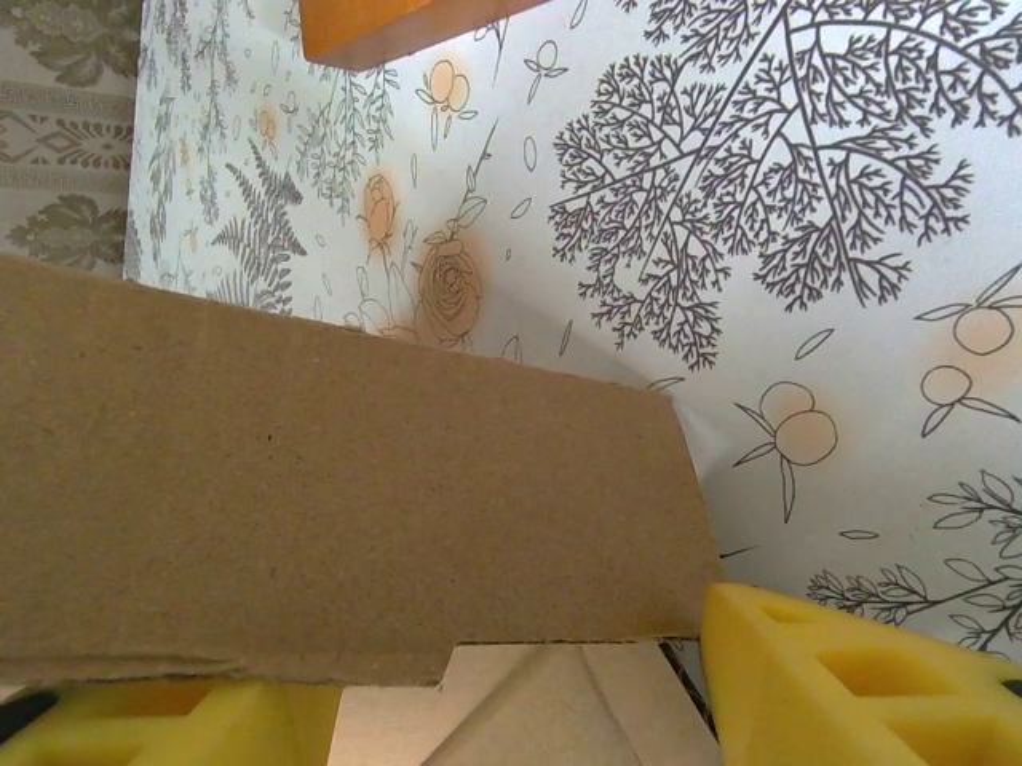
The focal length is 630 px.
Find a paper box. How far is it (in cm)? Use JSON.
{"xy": [246, 493], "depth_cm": 7.2}
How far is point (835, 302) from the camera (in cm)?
9.9
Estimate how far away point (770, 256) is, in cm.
10.5
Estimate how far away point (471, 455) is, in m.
0.091
